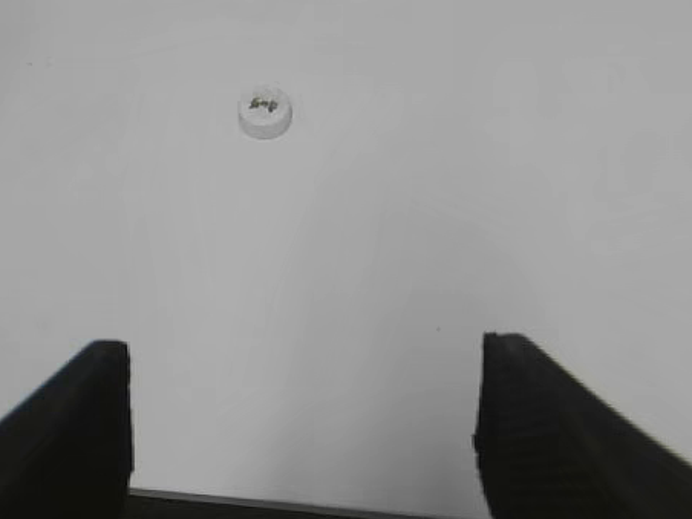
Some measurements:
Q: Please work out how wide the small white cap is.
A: 30 mm
